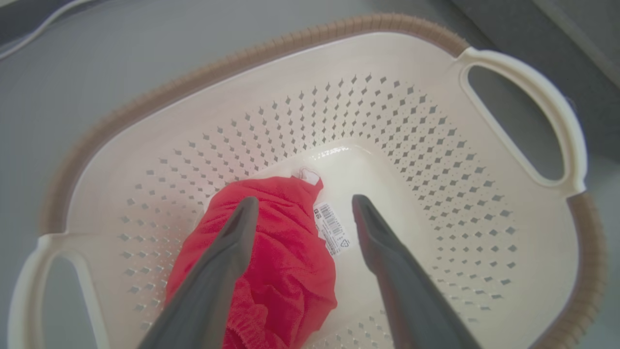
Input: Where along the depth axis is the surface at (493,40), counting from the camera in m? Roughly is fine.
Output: 0.26
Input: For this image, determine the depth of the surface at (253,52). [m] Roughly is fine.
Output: 0.18
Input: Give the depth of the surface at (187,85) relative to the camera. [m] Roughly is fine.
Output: 0.17
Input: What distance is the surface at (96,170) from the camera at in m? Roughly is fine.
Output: 0.18
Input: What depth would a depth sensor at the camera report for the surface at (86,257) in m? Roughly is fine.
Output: 0.17
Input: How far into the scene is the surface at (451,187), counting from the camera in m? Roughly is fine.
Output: 0.20
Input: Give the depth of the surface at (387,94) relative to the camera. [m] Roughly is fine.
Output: 0.21
